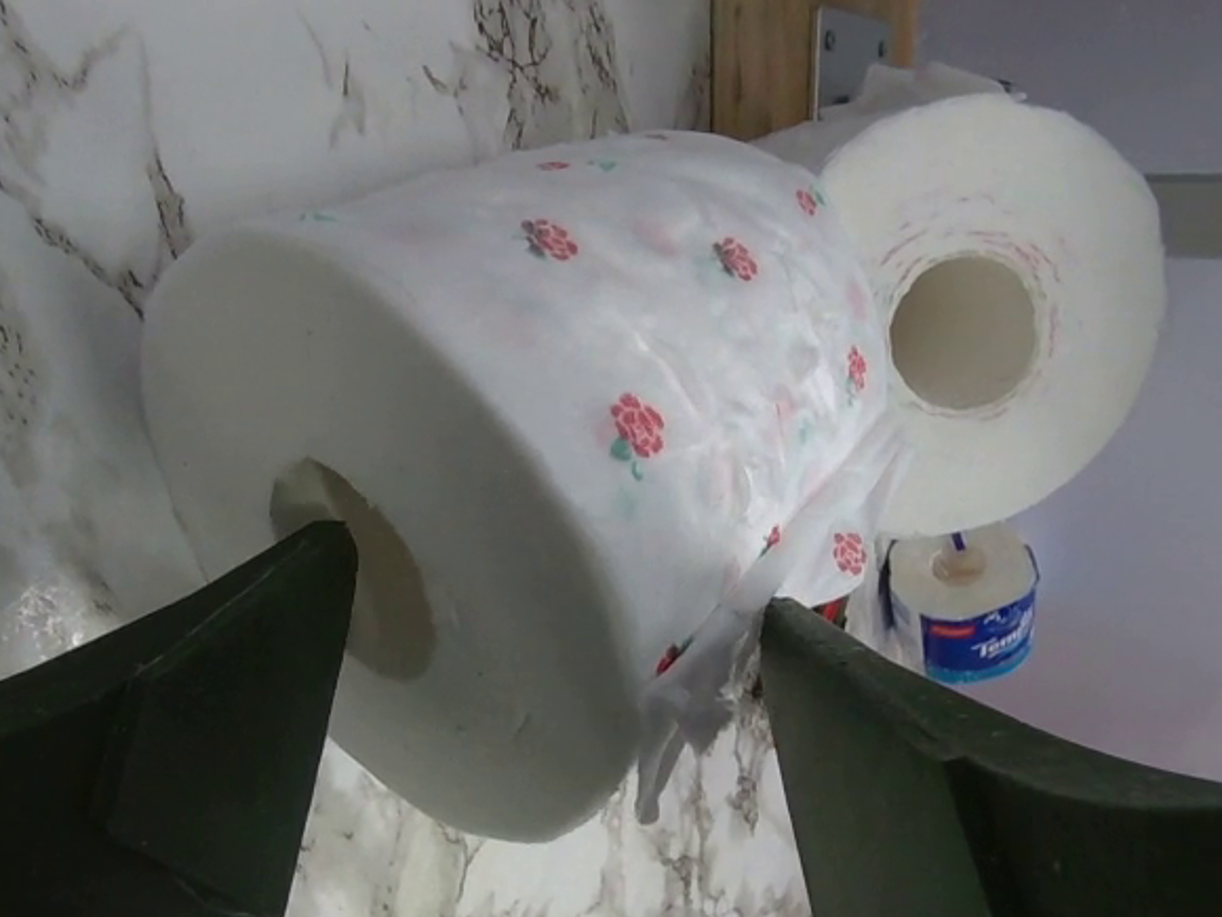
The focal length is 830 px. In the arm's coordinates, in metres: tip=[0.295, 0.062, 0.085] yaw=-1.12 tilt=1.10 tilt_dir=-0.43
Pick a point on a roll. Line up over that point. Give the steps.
Roll: at (1003, 228)
Going straight down, the gripper lands at: (545, 618)
Offset right in the image ≈ 0.118 m
Offset up in the image ≈ 0.072 m
Image right, in the arm's axes = (cos(yaw), sin(yaw)) = (cos(-1.12), sin(-1.12)) = (0.436, -0.900)
Image up, in the arm's axes = (-sin(yaw), cos(yaw)) = (0.900, 0.436)
Move = offset right * image right + offset up * image up = 0.118 * (0.436, -0.900) + 0.072 * (0.900, 0.436) = (0.116, -0.075) m
Target = tip + move = (0.295, 0.062) + (0.116, -0.075) = (0.411, -0.013) m
Length of the move = sqrt(0.116^2 + (-0.075)^2) = 0.138 m
Already lined up (within 0.02 m)? 0.138 >= 0.02, so no
